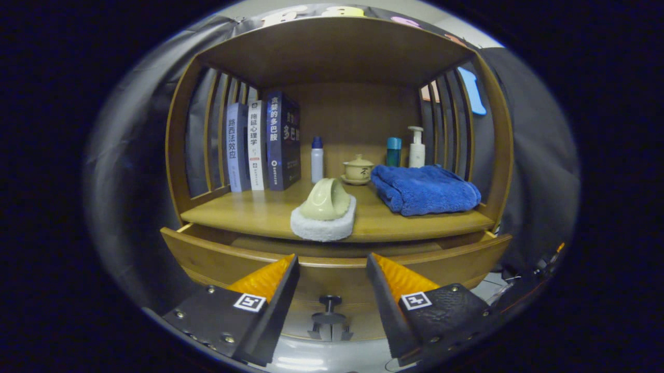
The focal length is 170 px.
Prompt: Compute the depth of pixel x=393, y=113 in camera coordinates.
Response: Around 46.2 centimetres.

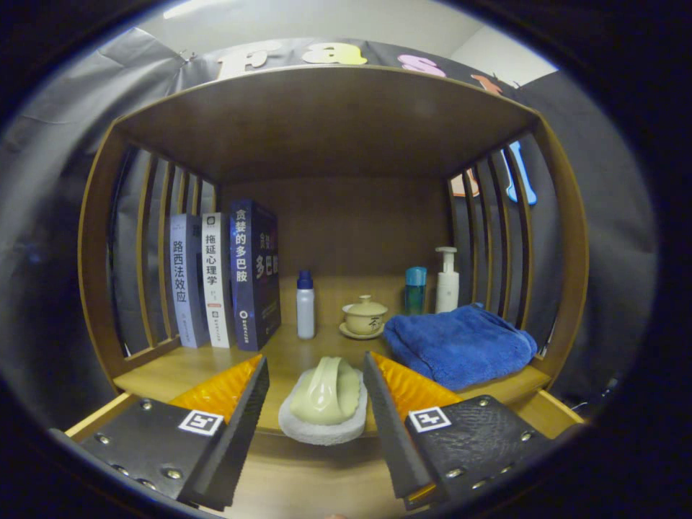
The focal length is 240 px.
Prompt: Compute the depth of the folded blue towel at pixel x=460, y=342 in camera coordinates.
Response: Around 22.4 centimetres.

